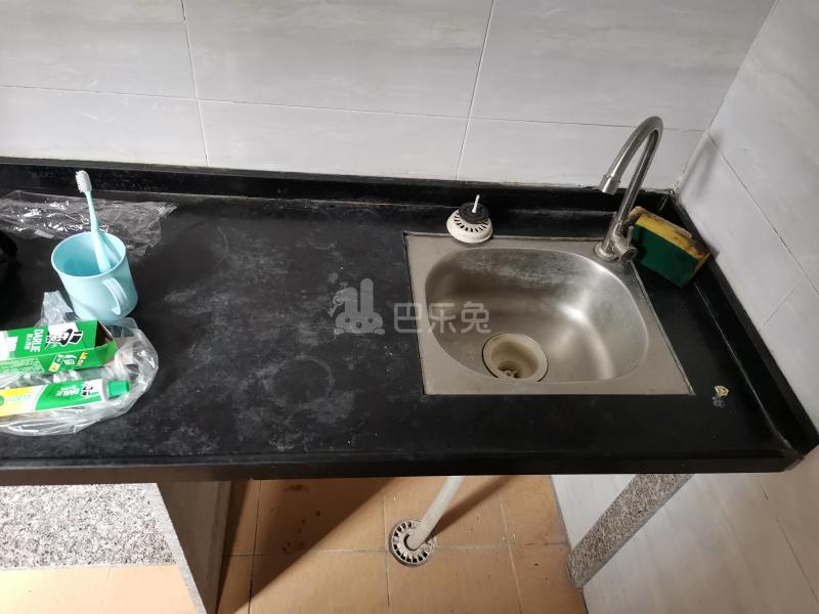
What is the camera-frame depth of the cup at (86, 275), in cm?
78.4
